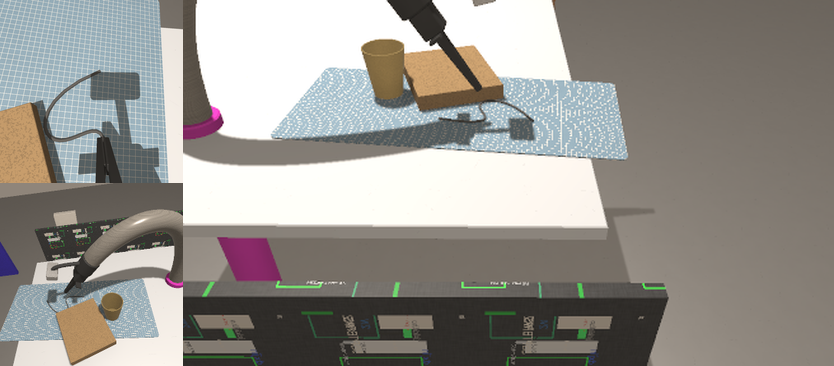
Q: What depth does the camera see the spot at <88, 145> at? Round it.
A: Close to 20 cm.
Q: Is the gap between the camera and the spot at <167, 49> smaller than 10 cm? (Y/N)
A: N
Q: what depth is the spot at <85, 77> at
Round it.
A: 22 cm from the camera.
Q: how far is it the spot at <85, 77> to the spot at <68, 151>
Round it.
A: It's about 11 cm.
